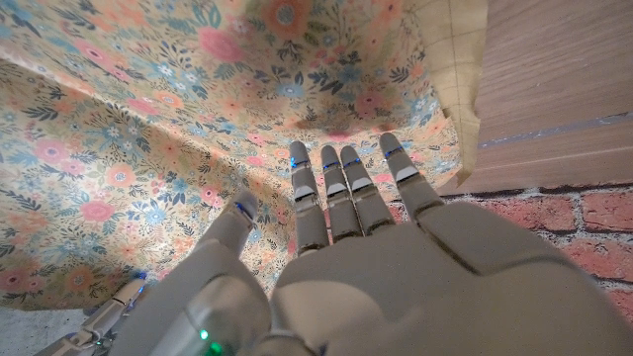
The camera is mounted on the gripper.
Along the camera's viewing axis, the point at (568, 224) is 0.382 m out.
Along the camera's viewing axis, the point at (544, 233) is 0.399 m out.
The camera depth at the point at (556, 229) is 0.390 m.
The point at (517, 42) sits 0.133 m from the camera.
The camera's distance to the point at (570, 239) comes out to 0.377 m.
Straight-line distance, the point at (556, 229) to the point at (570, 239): 0.021 m.
